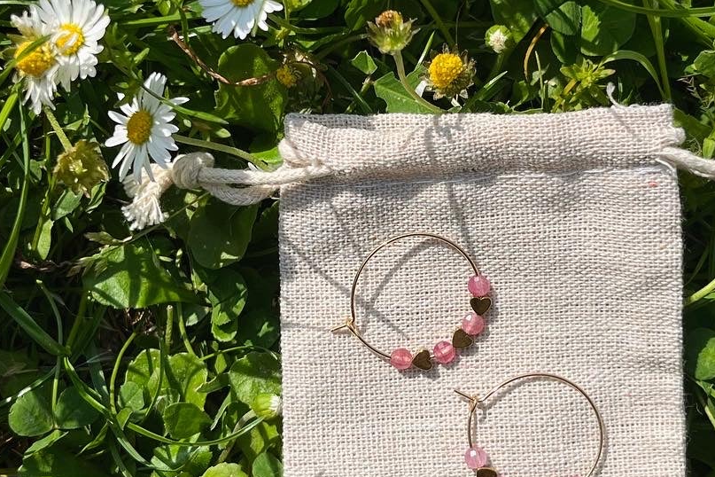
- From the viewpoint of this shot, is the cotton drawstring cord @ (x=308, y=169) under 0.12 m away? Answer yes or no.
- No
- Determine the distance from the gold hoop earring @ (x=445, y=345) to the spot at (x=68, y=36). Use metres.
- I get 0.089 m.
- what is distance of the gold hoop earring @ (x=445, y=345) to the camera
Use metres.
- 0.303 m.
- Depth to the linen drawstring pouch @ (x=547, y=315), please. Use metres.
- That's 0.303 m.
